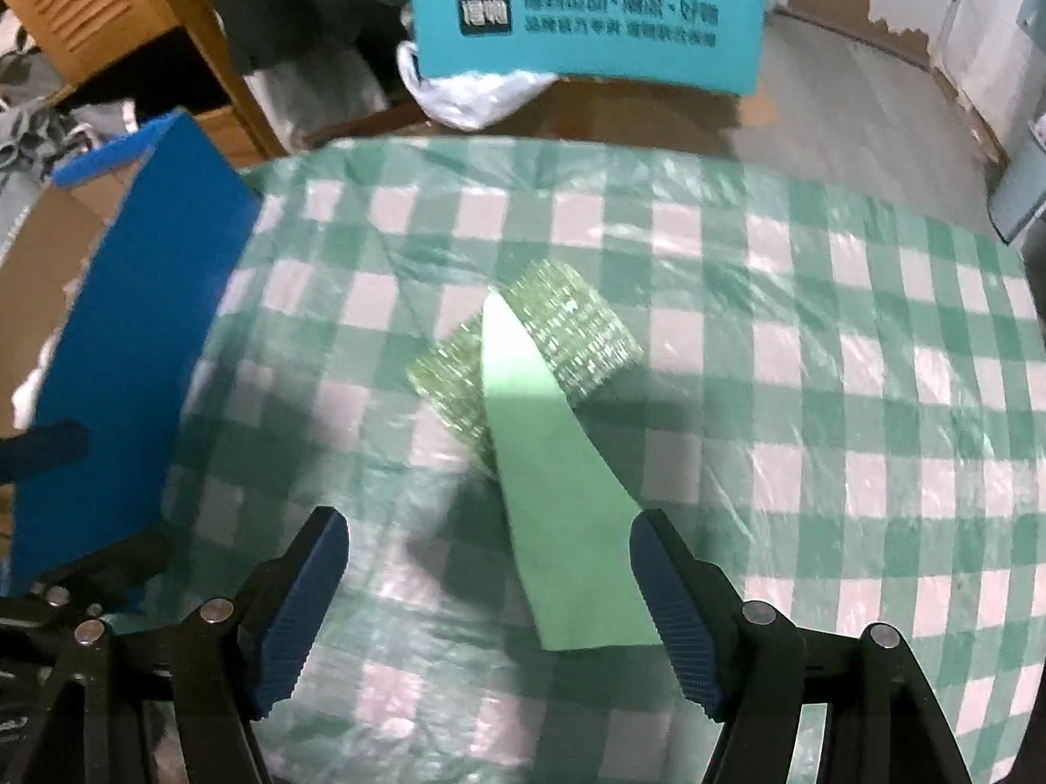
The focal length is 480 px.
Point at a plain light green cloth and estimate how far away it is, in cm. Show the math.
Location: (571, 514)
Edge pixels: (500, 483), (605, 462)
Span in pixels = √((605 - 500)² + (483 - 462)²) = 107 px
Real span ≈ 5.2 cm
Distance from the camera = focal length × real span / span in pixels = 480 × 5.2 / 107 = 23.3 cm
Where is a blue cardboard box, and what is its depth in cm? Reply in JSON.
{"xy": [129, 249], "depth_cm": 20.0}
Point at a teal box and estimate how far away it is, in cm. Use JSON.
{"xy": [490, 11], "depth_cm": 34.4}
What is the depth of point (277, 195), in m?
0.31
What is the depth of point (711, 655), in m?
0.07
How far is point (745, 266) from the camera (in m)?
0.24
